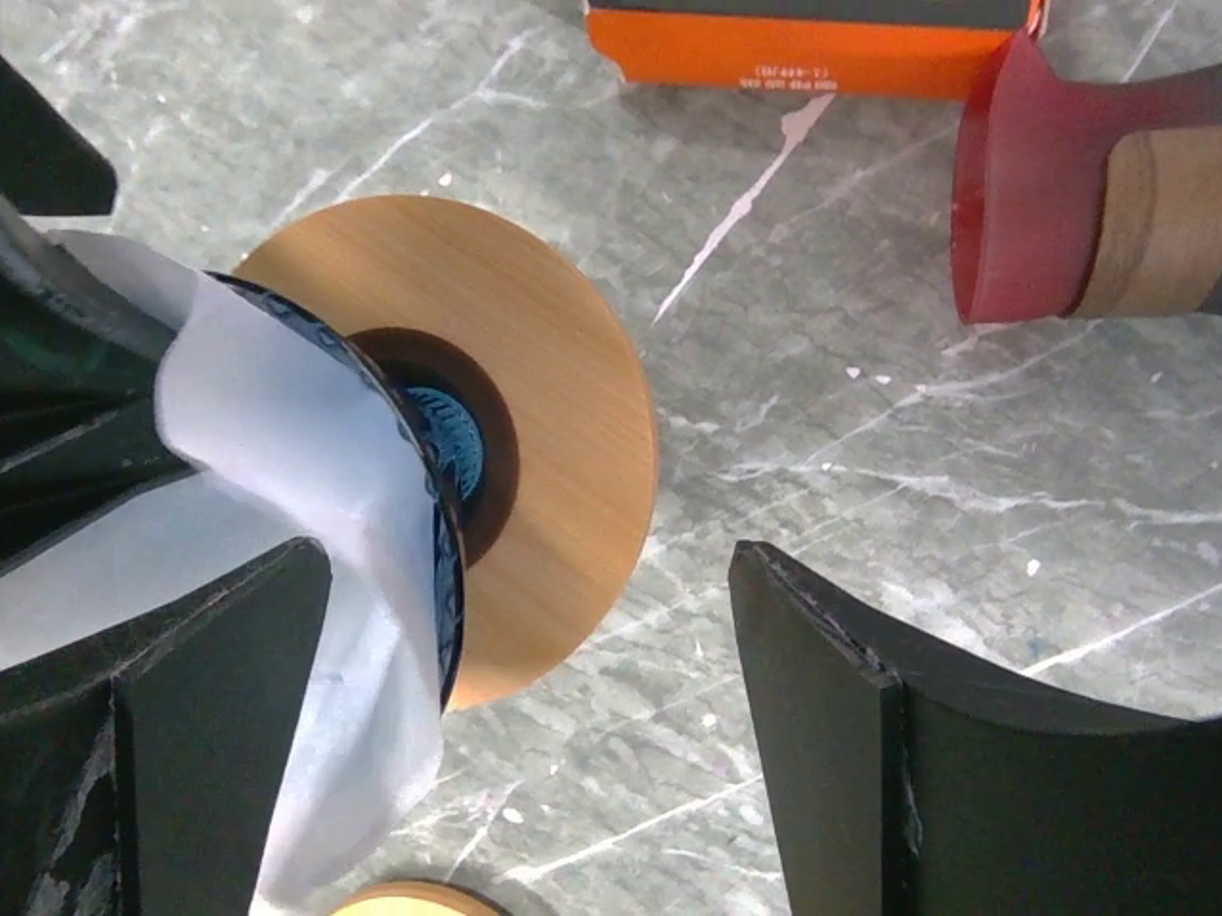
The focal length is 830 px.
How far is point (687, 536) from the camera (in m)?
0.322
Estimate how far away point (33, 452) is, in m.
0.126
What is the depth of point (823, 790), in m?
0.099
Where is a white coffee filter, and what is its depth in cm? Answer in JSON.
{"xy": [289, 458], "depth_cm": 11.8}
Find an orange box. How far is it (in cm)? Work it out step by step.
Location: (806, 44)
Edges: (597, 49), (1003, 49)
Span in the image = 1003 − 597 = 406 px
Actual span ≈ 12.3 cm
Depth = focal length × actual span ÷ span in the image = 830 × 12.3 ÷ 406 = 25.1 cm
